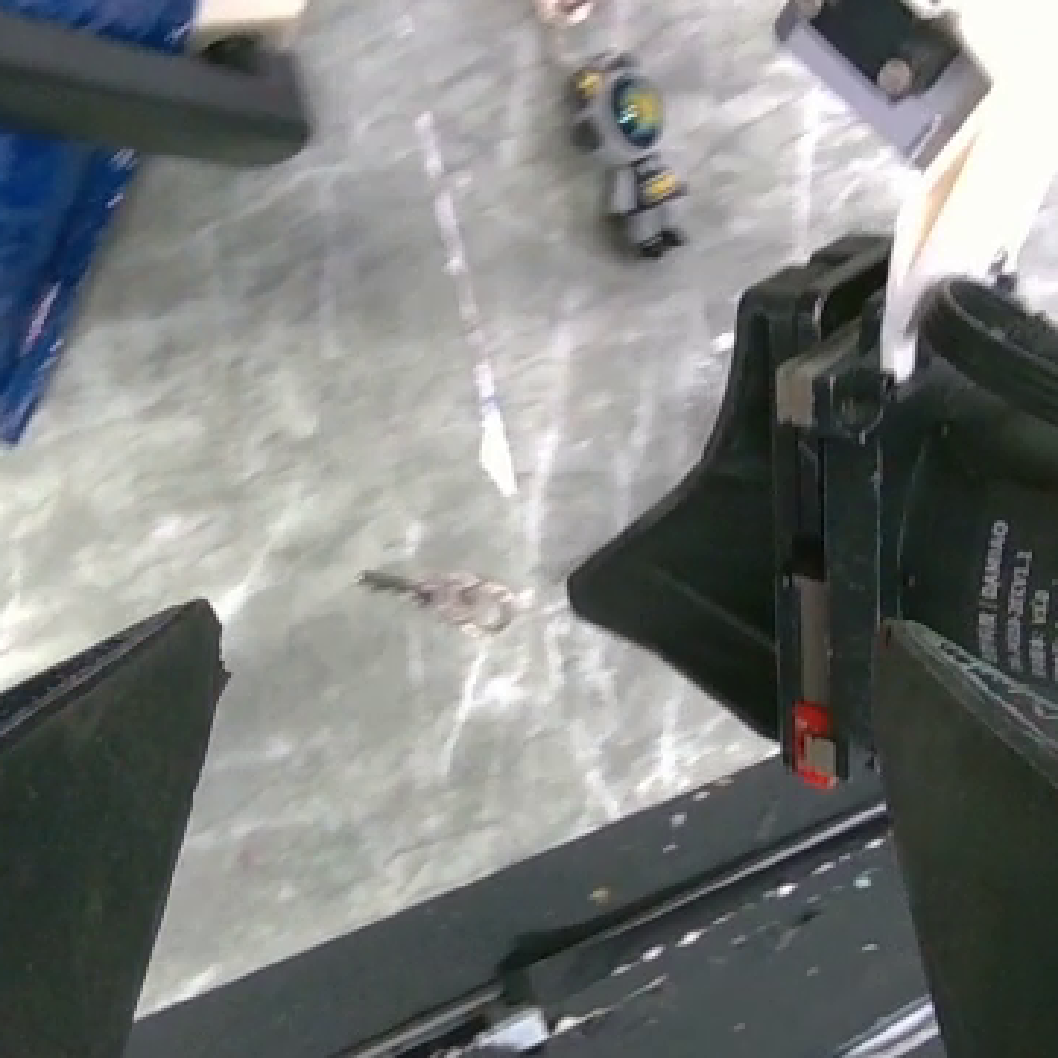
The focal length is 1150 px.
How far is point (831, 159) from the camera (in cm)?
38.9
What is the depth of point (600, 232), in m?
0.347
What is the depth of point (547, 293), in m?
0.338
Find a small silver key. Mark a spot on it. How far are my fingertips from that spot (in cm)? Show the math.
Where the fingertips would meet: pixel (544, 640), depth ≈ 14.9 cm
Small silver key: pixel (466, 600), depth ≈ 32.3 cm
Ahead = object depth − fingertip depth = 32.3 − 14.9 = 17.4 cm
Right of the fingertips ≈ -2.9 cm
Down from the fingertips ≈ 0.9 cm
Total distance = √(ahead² + right² + down²) = √(17.4² + (-2.9)² + 0.9²) = 17.7 cm
